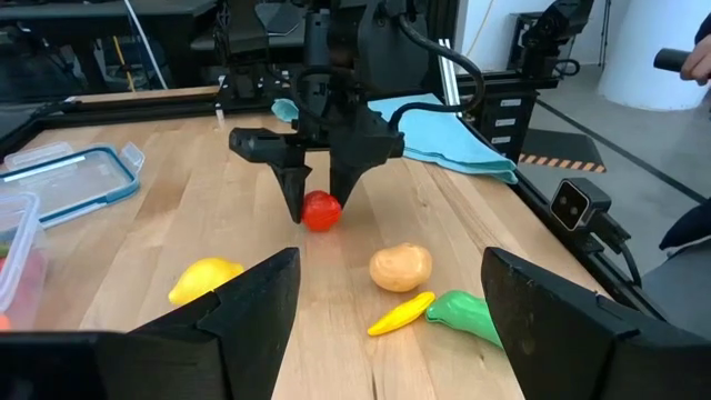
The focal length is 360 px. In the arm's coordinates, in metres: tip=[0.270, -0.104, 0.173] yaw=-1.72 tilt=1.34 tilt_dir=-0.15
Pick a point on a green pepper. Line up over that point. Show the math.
Green pepper: pixel (458, 310)
Going straight down, the gripper lands: below the image
Error right in the image ≈ 0.070 m
Error up in the image ≈ 0.113 m
Image right, in the arm's axes = (cos(yaw), sin(yaw)) = (cos(-1.72), sin(-1.72)) = (-0.149, -0.989)
Image up, in the arm's axes = (-sin(yaw), cos(yaw)) = (0.989, -0.149)
Move = error right × image right + error up × image up = 0.070 × (-0.149, -0.989) + 0.113 × (0.989, -0.149) = (0.101, -0.086) m
New position = tip + move = (0.270, -0.104) + (0.101, -0.086) = (0.371, -0.190) m
Distance to move = √(0.101² + (-0.086)²) = 0.133 m
Lined up already (within 0.02 m)? 0.133 ≥ 0.02, so no
